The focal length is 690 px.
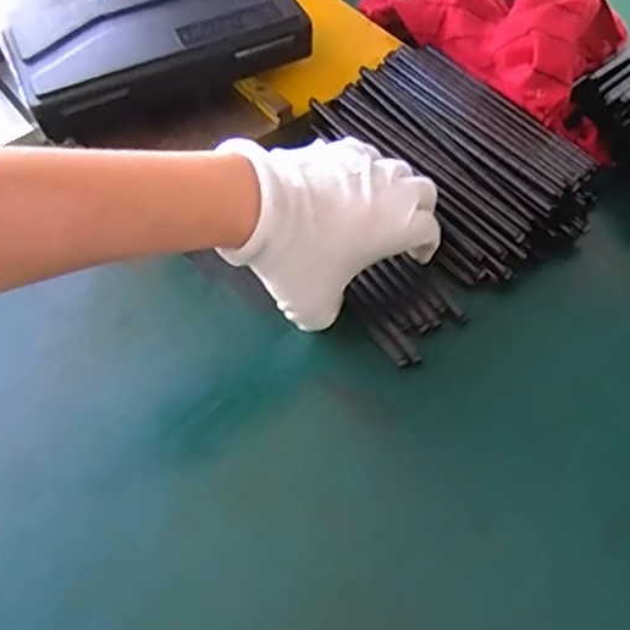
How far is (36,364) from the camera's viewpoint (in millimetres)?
413

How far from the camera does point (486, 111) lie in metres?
0.467

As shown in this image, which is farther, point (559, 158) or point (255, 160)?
point (559, 158)

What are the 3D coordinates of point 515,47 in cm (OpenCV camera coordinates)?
(13.5, -18.0, 45.2)

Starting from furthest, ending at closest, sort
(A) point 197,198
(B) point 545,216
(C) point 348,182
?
(B) point 545,216 > (C) point 348,182 > (A) point 197,198

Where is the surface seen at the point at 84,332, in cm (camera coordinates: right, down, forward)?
(-13.6, 1.0, 42.2)

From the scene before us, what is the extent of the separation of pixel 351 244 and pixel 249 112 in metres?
0.201

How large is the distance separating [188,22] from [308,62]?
89 millimetres

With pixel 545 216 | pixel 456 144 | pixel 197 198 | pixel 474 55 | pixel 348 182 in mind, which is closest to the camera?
pixel 197 198

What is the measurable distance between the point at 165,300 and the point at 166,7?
0.727ft

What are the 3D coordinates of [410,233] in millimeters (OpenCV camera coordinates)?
(55, -47, 394)

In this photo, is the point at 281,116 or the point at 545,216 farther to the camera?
the point at 281,116

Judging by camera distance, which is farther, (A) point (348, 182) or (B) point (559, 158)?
(B) point (559, 158)

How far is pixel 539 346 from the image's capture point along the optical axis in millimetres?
511

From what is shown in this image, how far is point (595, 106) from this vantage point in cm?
46.4

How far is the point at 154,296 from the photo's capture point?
1.431 ft

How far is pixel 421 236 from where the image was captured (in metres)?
0.401

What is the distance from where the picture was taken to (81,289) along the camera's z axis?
0.437 metres

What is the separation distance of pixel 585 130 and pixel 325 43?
0.204m

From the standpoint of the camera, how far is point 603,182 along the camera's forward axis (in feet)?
1.526

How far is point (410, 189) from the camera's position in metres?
0.394

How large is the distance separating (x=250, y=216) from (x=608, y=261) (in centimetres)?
29.3

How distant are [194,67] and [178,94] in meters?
0.026
